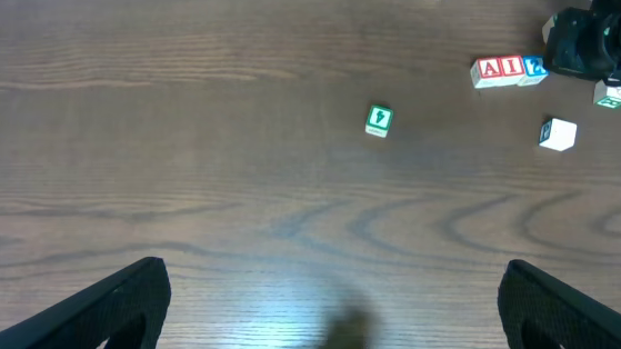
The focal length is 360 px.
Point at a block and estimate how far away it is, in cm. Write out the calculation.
Location: (558, 132)
Edge pixels: (554, 149), (561, 120)
Apparent span = √((561 − 554)² + (149 − 120)²) = 30 px
Real span ≈ 3.9 cm
Distance from the camera = focal length × real span ÷ apparent span = 360 × 3.9 ÷ 30 = 46.8 cm
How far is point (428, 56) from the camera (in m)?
0.53
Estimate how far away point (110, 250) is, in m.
0.48
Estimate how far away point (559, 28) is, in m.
0.40
